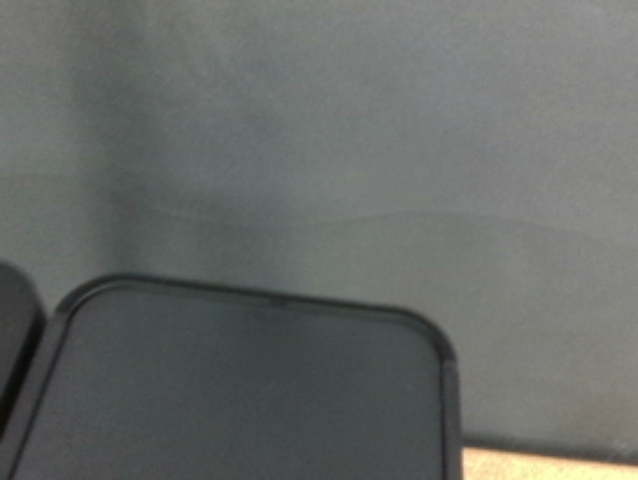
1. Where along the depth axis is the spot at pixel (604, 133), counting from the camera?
354 mm.
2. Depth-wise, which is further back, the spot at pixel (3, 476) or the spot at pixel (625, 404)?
The spot at pixel (625, 404).
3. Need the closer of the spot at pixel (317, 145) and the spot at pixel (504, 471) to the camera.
The spot at pixel (317, 145).
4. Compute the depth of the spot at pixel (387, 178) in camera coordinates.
372 mm.
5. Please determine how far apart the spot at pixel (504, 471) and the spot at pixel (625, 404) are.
97 mm.
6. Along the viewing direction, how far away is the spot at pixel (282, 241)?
397 mm.
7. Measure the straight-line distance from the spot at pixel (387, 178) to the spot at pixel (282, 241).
70 mm.
